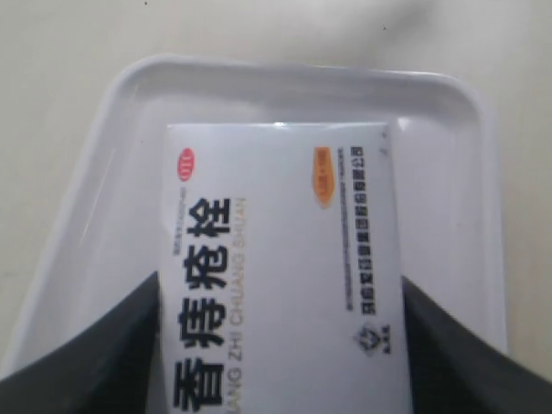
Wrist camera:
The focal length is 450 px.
What is the direct line distance between the spot at (460, 352) and the medicine box at (281, 260) (mm)?
39

From where the camera stands, is the spot at (354, 20) or the spot at (202, 334) closer?
spot at (202, 334)

distance camera the medicine box at (281, 260)
I need it in mm.
99

how far away is the spot at (472, 363) from the camera in this shot
I need it in mm.
78

Give the depth of the spot at (345, 27) relative to the camera. I need it in mm.
257

